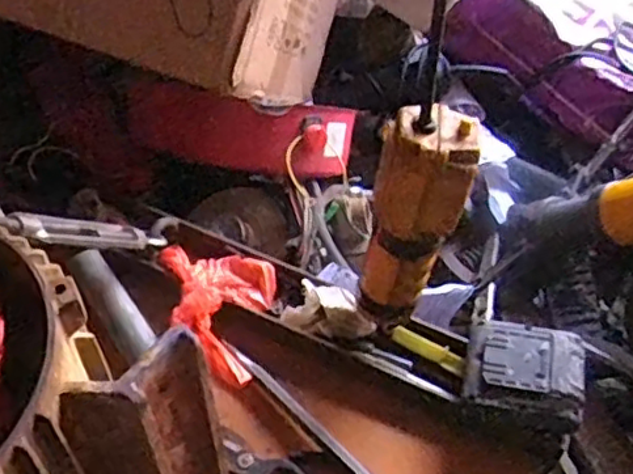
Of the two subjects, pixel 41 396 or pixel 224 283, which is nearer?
pixel 41 396

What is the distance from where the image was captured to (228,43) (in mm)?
686

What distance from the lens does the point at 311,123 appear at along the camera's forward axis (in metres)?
0.78

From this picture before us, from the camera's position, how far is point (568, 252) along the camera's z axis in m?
0.93

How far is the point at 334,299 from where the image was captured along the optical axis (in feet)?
2.16

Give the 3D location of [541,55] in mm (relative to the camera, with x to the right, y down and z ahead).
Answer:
(296, -238, 971)

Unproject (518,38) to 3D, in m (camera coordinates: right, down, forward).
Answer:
(0.266, -0.262, 0.977)

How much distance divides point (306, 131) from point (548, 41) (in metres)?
0.40

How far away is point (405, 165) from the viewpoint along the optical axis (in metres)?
0.49

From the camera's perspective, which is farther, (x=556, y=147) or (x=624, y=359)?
(x=556, y=147)

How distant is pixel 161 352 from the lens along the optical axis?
1.388 ft

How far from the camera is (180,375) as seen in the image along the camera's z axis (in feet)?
1.47

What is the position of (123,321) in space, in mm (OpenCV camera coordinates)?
(-169, 74, 665)

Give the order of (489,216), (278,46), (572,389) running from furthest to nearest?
(489,216) > (278,46) > (572,389)

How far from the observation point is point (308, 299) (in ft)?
2.20

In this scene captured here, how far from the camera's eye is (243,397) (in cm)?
64.0

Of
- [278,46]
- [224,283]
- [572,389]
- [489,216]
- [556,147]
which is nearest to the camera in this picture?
[572,389]

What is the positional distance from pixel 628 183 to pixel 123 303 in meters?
0.50

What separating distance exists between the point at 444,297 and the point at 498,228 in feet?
0.55

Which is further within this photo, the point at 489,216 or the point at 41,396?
the point at 489,216

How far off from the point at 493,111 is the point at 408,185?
2.022 feet

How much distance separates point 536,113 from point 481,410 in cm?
54.1

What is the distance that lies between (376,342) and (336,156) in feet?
0.75
